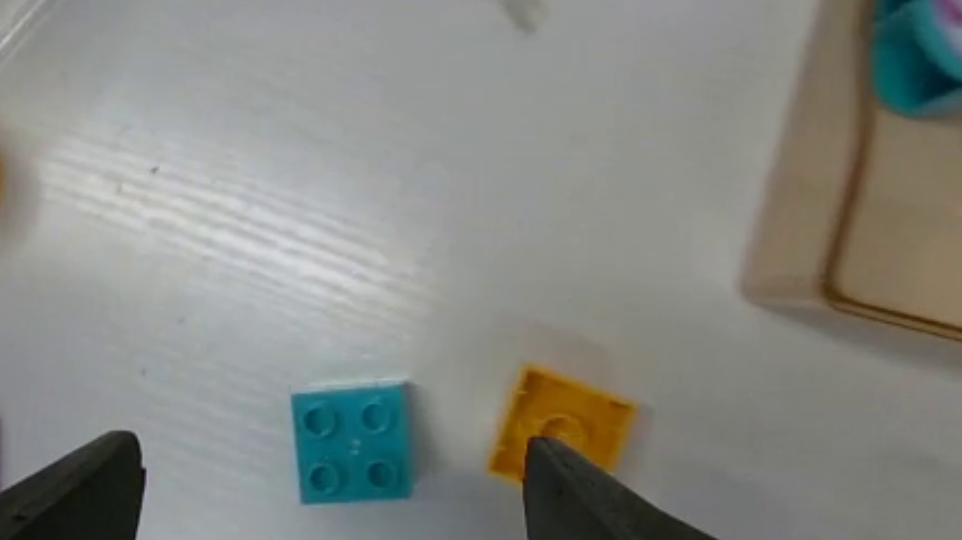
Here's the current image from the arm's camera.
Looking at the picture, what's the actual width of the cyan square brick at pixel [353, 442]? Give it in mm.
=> That'd be about 33 mm.
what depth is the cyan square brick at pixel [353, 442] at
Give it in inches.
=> Around 9.4 in.
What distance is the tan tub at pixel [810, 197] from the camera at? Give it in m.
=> It's about 0.241 m away.
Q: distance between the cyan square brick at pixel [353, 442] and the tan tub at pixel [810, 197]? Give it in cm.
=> That's roughly 14.6 cm.
